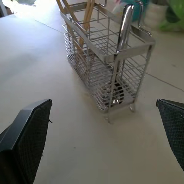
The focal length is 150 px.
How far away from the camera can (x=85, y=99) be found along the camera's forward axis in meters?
0.318

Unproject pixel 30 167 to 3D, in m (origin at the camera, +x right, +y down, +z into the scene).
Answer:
(-0.027, 0.033, 0.064)

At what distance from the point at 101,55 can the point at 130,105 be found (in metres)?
0.146

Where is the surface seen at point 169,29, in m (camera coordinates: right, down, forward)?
(0.256, -0.207, 0.515)

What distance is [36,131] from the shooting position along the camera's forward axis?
7.2 centimetres

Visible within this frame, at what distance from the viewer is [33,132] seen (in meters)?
0.069

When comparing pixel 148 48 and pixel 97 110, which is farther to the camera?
pixel 97 110

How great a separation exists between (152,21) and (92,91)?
1.140 feet

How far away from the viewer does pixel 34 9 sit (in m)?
0.709

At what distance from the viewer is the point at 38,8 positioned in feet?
2.352

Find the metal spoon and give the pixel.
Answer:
(125, 26)

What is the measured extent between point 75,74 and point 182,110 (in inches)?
12.46

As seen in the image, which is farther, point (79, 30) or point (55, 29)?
point (55, 29)

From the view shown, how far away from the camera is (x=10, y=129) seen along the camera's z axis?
62 millimetres

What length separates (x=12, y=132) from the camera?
6.1 centimetres

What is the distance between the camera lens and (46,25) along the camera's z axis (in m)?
0.595

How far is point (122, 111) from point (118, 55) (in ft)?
0.431

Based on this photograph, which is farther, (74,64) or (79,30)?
(74,64)
